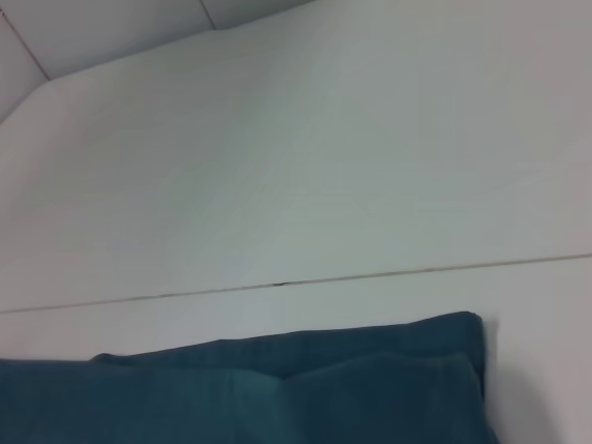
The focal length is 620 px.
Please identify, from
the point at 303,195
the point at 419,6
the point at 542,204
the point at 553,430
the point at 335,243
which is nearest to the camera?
the point at 553,430

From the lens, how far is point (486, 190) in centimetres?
46.0

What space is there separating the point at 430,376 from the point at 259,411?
10.8 centimetres

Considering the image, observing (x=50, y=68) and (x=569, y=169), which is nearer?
(x=569, y=169)

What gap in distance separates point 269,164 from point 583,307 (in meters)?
0.339

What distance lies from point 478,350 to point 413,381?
4.0 cm

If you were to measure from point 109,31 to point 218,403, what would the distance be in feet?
2.788

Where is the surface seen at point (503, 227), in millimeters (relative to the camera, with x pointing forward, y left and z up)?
(425, -139, -3)

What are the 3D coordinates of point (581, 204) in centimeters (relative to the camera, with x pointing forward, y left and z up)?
(41.2, -18.5, 1.2)

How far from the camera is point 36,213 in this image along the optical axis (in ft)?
2.486

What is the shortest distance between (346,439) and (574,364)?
0.127 metres

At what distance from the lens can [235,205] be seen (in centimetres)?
58.7

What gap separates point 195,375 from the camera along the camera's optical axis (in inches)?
17.14

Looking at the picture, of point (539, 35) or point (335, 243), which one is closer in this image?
point (335, 243)

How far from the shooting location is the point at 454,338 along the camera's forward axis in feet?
1.200

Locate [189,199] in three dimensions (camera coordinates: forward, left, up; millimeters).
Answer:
(631, 107, 23)

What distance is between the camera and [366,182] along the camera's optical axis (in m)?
0.529

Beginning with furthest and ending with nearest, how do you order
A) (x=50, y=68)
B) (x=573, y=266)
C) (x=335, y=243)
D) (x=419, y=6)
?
(x=50, y=68)
(x=419, y=6)
(x=335, y=243)
(x=573, y=266)

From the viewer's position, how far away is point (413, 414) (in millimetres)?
344

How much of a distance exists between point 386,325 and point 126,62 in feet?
2.730

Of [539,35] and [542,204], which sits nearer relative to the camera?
[542,204]

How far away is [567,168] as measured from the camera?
0.443 metres

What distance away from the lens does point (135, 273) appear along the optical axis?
1.863 feet
